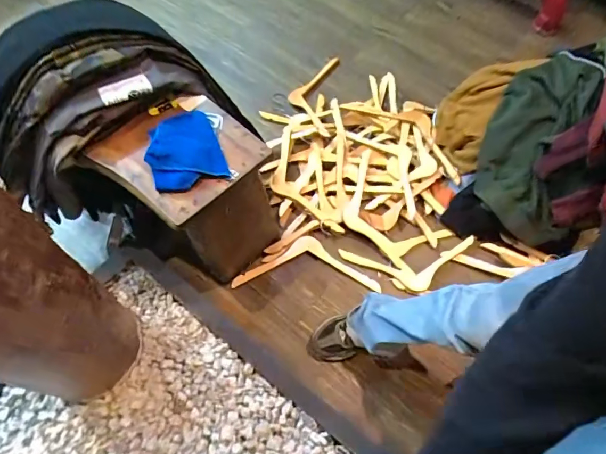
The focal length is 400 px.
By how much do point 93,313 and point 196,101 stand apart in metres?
0.46

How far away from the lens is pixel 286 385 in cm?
98.7

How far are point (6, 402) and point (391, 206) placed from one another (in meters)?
1.10

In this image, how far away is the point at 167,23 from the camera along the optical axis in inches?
68.03

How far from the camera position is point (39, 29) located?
36.45 inches

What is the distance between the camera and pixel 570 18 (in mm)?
1772

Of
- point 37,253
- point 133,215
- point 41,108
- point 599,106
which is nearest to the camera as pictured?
point 37,253

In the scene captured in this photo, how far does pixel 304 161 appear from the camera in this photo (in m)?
1.28

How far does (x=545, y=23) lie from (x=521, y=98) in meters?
0.90

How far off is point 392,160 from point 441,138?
6.77 inches

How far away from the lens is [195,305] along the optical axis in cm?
103.2

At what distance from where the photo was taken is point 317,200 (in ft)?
3.98

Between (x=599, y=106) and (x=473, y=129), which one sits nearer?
(x=599, y=106)

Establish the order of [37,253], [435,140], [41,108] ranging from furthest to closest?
1. [435,140]
2. [41,108]
3. [37,253]

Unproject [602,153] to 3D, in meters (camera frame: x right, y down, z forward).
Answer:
(0.695, -0.173, 0.958)

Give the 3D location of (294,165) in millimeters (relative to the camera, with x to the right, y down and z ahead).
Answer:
(-29, -197, 1271)

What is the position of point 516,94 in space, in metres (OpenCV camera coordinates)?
(0.570, -0.355, 1.088)

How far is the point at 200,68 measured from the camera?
34.21 inches

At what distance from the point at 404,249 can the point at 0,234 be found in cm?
98.4

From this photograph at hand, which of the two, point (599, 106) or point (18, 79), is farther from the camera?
point (599, 106)

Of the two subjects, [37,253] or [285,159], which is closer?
[37,253]

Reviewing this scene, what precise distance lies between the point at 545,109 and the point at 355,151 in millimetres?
514

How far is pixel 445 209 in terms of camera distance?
1234 millimetres
